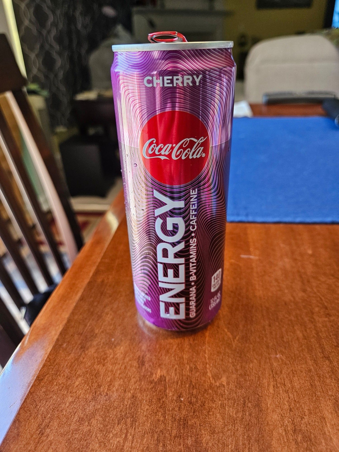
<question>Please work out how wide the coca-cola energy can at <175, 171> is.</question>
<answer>About 0.051 meters.</answer>
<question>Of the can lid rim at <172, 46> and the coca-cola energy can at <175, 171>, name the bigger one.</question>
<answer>The coca-cola energy can.</answer>
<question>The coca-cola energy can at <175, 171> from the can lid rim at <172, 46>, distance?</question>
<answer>About 0.056 meters.</answer>
